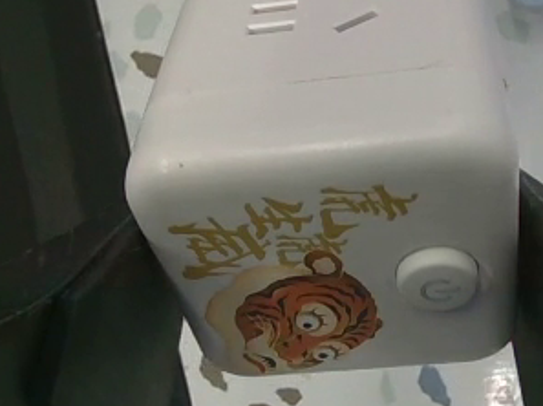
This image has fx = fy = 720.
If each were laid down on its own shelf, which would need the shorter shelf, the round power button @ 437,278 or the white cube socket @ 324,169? the round power button
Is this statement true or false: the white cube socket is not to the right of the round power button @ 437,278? true
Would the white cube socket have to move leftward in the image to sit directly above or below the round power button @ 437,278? no
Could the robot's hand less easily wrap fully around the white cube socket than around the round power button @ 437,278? yes
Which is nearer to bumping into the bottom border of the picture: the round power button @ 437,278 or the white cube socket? the round power button
